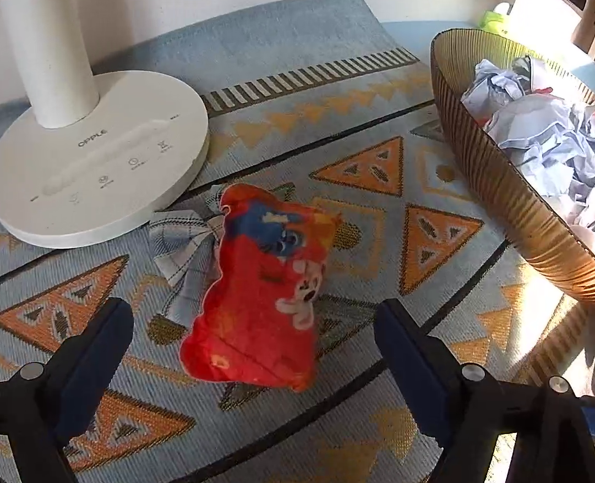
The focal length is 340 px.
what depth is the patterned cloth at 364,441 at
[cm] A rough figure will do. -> 12cm from the camera.
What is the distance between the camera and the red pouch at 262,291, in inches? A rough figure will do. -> I'd estimate 5in.
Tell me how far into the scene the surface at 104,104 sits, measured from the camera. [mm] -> About 190mm.
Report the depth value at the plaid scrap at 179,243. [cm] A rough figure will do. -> I'd say 15cm.
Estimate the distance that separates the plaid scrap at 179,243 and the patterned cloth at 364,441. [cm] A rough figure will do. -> Somewhere around 12cm.
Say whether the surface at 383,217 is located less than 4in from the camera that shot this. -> nope
